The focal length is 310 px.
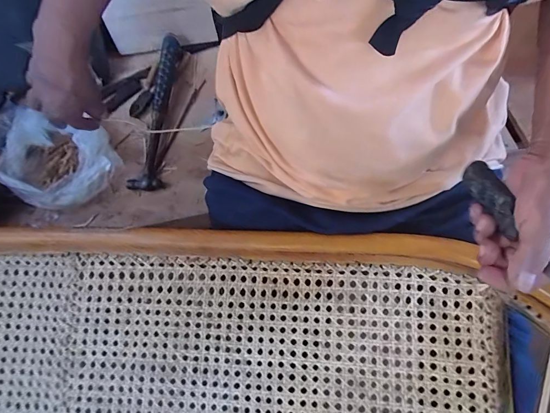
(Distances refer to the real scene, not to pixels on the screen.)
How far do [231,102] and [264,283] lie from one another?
0.212m

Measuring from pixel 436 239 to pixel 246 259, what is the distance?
8.99 inches

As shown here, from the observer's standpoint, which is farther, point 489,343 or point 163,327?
point 163,327

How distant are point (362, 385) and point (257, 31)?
1.211 ft

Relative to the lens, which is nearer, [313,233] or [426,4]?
[426,4]

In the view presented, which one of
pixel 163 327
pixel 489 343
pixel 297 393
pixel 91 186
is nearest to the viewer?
pixel 489 343

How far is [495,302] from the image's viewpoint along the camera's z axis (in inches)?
12.31

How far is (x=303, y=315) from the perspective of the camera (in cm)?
36.6

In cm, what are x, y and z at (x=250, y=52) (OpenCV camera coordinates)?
(-2.0, -13.6, 28.1)

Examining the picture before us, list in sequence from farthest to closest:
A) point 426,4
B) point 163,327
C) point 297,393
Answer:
point 163,327 → point 297,393 → point 426,4

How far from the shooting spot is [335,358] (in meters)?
0.351

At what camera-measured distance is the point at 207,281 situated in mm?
394

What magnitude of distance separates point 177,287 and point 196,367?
0.097m

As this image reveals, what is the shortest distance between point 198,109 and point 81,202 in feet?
0.798

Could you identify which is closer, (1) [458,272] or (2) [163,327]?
(1) [458,272]

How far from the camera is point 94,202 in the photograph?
1.808 ft

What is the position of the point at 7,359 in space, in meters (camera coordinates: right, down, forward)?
(-0.325, 0.188, 0.424)

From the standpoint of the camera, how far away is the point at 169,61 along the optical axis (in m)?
0.600

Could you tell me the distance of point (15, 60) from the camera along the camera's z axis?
0.677 meters

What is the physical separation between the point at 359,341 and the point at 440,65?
11.38 inches

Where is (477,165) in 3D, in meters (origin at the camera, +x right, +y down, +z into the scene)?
(0.207, -0.042, 0.299)

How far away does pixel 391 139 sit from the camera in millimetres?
261

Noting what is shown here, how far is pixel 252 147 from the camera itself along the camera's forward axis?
371 mm
